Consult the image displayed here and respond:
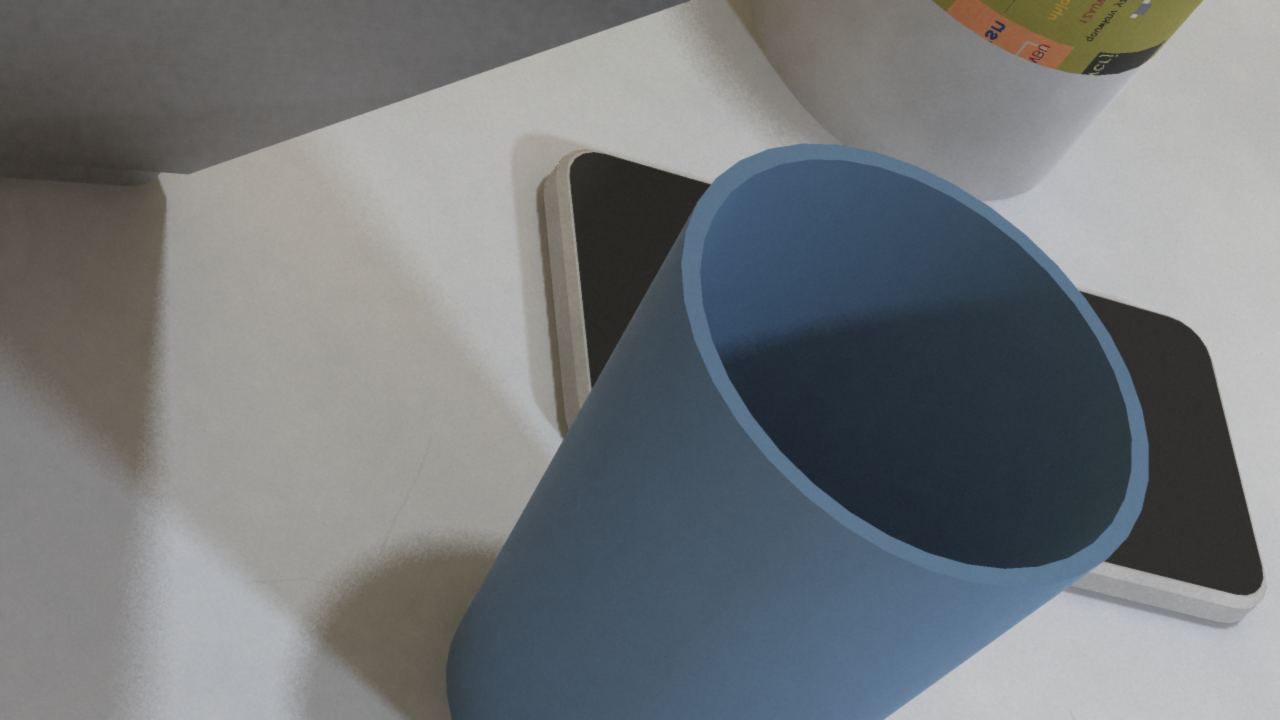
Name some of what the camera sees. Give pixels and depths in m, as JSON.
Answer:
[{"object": "cup", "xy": [872, 403], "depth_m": 0.546}]

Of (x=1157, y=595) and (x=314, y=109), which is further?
(x=1157, y=595)

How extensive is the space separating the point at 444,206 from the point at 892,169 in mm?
124

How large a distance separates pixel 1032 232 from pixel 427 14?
0.854 ft

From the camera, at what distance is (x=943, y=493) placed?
54.2cm

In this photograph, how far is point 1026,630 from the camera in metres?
0.627

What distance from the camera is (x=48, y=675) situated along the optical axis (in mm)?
517

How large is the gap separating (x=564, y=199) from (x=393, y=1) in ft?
0.566

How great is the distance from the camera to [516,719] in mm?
533

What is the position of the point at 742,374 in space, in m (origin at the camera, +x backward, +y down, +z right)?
(-0.546, 0.002, 0.016)

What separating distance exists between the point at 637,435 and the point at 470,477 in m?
0.097

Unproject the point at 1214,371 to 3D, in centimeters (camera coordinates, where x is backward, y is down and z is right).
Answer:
(-68.8, 0.2, 11.5)

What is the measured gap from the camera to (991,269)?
52.8 centimetres

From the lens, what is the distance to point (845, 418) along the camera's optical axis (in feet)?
1.803

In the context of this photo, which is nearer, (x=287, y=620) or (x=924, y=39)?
(x=287, y=620)

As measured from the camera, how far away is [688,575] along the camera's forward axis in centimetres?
49.0

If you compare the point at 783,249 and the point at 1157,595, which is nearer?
the point at 783,249

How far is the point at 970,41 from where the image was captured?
0.663 m
